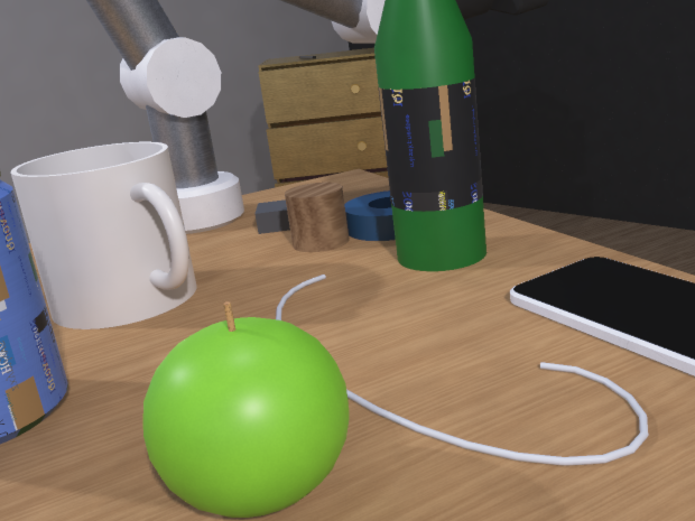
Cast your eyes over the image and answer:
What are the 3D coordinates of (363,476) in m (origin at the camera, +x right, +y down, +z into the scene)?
(0.006, 0.082, 0.290)

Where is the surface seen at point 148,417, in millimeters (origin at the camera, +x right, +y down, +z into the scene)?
(-66, 52, 261)

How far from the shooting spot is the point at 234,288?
0.502 m

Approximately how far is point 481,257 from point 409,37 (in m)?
0.146

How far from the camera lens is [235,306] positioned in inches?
18.59

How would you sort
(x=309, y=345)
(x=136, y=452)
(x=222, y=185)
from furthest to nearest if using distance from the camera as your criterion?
1. (x=222, y=185)
2. (x=136, y=452)
3. (x=309, y=345)

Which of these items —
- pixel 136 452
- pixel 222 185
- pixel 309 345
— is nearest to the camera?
pixel 309 345

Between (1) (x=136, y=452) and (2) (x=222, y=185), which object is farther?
(2) (x=222, y=185)

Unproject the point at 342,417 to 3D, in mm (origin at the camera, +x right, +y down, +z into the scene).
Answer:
(-2, 55, 268)

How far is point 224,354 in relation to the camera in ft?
0.839

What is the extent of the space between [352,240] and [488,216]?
0.348ft

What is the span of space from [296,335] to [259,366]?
0.023 m

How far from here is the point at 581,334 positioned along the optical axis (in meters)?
0.375

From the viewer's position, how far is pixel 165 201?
0.433 meters

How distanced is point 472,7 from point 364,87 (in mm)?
1501

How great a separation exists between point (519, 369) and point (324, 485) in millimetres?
113

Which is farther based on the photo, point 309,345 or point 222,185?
point 222,185

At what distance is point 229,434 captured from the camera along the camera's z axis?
24.4cm

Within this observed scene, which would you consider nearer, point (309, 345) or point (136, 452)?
point (309, 345)

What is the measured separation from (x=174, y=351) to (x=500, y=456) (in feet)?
0.415

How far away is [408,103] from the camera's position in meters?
0.452

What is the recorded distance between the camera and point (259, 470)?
0.247 m

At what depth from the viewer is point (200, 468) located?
24.7 centimetres
